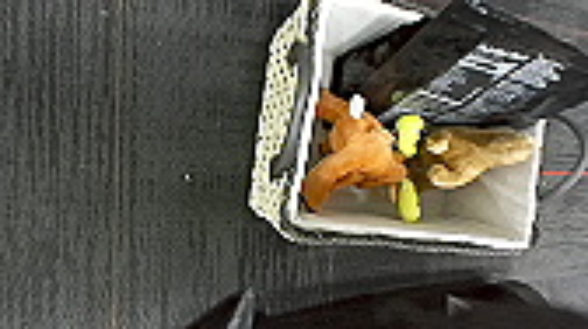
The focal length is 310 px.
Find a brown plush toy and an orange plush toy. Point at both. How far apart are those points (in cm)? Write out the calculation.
Brown plush toy: pixel (467, 148), depth: about 44.3 cm
Orange plush toy: pixel (362, 162), depth: about 41.4 cm
Offset across the image: about 15.7 cm
Depth offset = 44.3 - 41.4 = 2.9 cm
Distance = sqrt(offset across the image^2 + depth offset^2) = sqrt(15.7^2 + 2.9^2) = 16.0 cm
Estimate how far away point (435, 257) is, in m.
0.63
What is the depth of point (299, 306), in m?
0.54
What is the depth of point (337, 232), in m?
0.36
